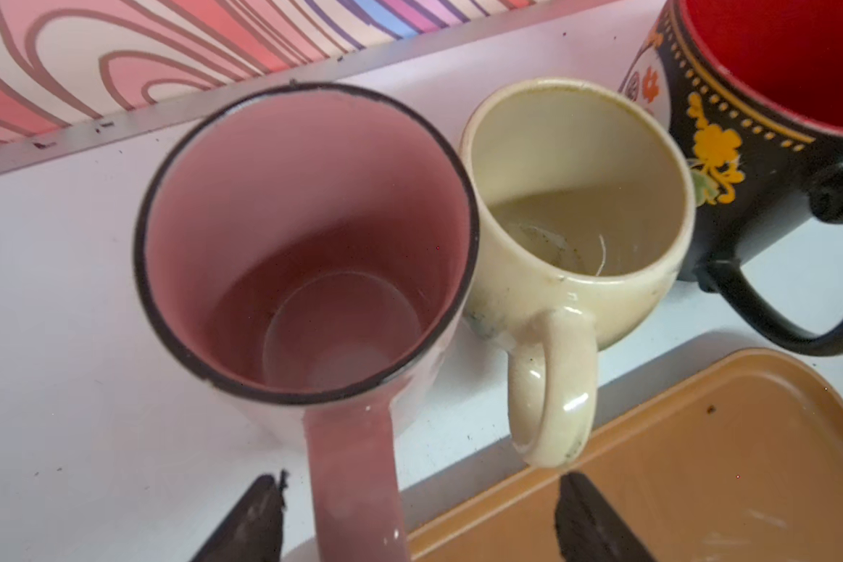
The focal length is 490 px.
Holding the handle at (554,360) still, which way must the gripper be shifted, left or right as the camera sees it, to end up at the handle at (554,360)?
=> Right
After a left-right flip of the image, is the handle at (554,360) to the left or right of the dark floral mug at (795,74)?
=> Right
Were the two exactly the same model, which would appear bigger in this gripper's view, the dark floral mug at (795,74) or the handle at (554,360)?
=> The handle
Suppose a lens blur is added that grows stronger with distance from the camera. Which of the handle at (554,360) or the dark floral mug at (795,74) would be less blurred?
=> The handle
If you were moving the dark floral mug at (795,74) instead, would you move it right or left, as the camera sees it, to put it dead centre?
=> Left
